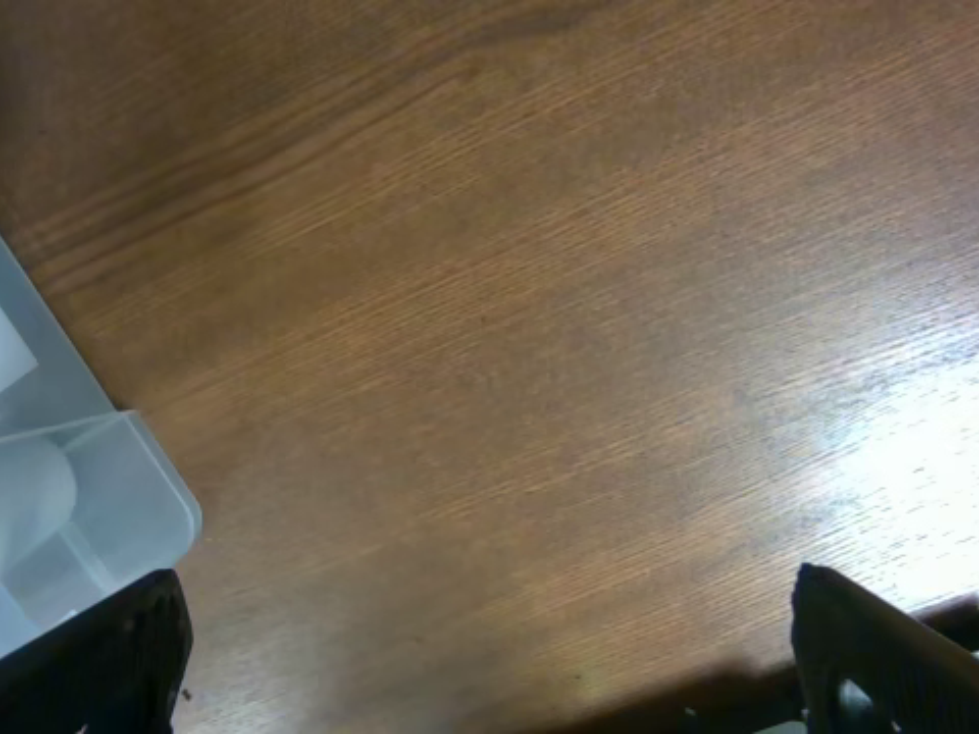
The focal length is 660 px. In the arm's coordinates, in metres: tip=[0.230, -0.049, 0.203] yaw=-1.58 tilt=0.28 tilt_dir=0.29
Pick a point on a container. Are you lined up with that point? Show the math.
Container: at (13, 490)
Going straight down, the gripper lands at: (518, 368)
Error right in the image: about -0.209 m
Error up in the image: about -0.047 m
Image right, in the arm's axes = (cos(yaw), sin(yaw)) = (cos(-1.58), sin(-1.58)) = (-0.009, -1.000)
Image up, in the arm's axes = (-sin(yaw), cos(yaw)) = (1.000, -0.009)
Move = error right * image right + error up * image up = -0.209 * (-0.009, -1.000) + (-0.047) * (1.000, -0.009) = (-0.045, 0.209) m
New position = tip + move = (0.230, -0.049) + (-0.045, 0.209) = (0.185, 0.160) m
Distance to move = sqrt((-0.045)^2 + 0.209^2) = 0.214 m
Lined up (within 0.02 m)? 0.214 >= 0.02, so no
